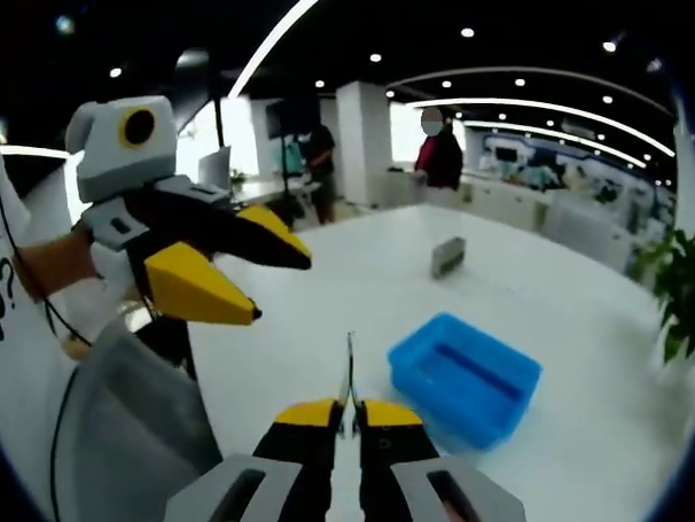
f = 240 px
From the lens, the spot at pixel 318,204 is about 264.9 centimeters away.
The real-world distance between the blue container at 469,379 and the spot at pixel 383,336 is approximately 15.0 centimeters.
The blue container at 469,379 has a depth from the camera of 26.8 centimeters.
